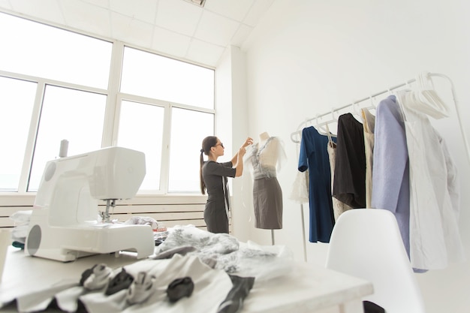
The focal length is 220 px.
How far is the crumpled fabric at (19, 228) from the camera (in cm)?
83.0
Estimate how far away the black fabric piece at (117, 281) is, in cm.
39.0
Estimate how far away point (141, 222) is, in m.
1.256
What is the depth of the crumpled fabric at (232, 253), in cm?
52.4
